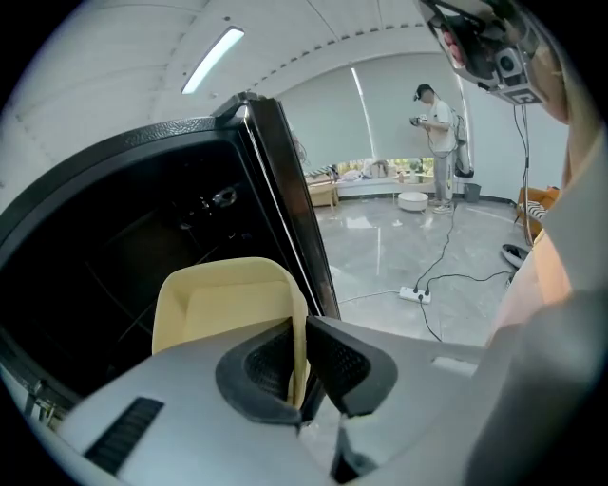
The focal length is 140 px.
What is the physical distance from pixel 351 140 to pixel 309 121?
0.97m

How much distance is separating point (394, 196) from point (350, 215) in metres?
1.00

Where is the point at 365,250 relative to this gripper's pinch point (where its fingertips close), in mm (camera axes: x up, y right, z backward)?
(0, 625, -1317)

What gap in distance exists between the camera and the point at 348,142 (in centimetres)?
241.7

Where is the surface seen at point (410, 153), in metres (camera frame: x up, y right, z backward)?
(1.633, 1.892, -1.954)

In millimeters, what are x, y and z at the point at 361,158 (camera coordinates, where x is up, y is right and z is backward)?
(1701, 1128, -2485)

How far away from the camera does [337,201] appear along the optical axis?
9.327 feet

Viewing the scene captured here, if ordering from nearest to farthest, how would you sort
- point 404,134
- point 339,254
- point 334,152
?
point 339,254 < point 404,134 < point 334,152

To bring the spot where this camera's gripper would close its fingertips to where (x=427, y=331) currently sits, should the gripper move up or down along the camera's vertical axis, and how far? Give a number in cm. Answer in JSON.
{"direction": "down", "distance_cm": 46.2}

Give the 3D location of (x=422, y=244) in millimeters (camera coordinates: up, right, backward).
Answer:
(6, 1167, -1194)

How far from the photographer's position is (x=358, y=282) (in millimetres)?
1120

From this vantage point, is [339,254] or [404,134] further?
[404,134]

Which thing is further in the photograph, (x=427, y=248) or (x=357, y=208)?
(x=357, y=208)

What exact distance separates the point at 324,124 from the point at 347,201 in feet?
5.43

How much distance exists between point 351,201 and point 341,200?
267 mm

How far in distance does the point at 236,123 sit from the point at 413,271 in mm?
1352

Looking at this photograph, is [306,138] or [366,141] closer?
[366,141]

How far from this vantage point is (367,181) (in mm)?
2426

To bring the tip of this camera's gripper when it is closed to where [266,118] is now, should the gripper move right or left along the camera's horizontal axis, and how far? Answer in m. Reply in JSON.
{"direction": "left", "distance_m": 0.058}

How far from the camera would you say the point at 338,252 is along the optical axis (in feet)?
5.06

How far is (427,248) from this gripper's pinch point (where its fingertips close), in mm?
1543

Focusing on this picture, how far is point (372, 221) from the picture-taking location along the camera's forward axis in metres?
1.84

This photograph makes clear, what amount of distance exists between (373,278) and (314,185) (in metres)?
2.43

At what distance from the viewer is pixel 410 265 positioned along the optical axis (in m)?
1.05

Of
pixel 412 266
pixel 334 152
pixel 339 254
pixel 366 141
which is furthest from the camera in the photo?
pixel 334 152

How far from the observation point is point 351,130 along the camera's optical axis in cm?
223.7

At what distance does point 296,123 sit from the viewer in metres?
2.58
